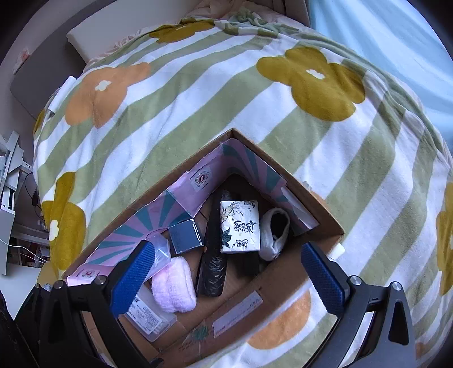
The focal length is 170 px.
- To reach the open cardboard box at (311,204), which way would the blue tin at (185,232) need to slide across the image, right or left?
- Right
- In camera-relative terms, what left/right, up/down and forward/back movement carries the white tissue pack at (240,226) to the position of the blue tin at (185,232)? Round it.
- Left: 7 cm, down: 1 cm, forward: 2 cm
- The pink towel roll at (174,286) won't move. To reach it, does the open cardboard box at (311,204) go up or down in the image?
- Down
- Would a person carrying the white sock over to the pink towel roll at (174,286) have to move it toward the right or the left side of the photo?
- Left
